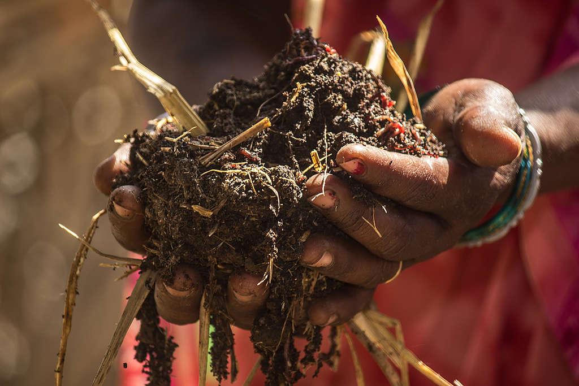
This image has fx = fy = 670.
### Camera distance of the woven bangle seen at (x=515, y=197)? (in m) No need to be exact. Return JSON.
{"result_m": 0.32}

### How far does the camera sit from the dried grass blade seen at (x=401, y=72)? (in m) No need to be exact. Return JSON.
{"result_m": 0.31}

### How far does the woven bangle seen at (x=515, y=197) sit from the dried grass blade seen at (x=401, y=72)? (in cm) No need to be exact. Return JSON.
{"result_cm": 8}

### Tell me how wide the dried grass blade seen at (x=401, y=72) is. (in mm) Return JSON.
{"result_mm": 5}

